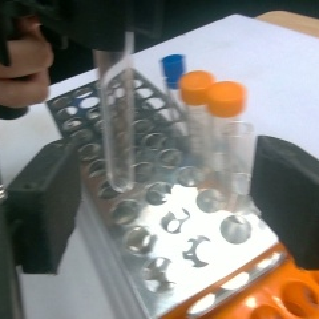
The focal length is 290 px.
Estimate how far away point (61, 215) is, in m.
0.079
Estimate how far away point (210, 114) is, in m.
0.162
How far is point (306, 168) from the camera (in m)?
0.077
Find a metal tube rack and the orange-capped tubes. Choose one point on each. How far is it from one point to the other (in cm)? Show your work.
Metal tube rack: pixel (164, 220), depth ≈ 16.7 cm
Orange-capped tubes: pixel (210, 100), depth ≈ 15.6 cm
Difference in the image plane ≈ 7.1 cm
Depth difference = 16.7 - 15.6 = 1.1 cm
Total distance = sqrt(difference in the image plane^2 + depth difference^2) = sqrt(7.1^2 + 1.1^2) = 7.2 cm
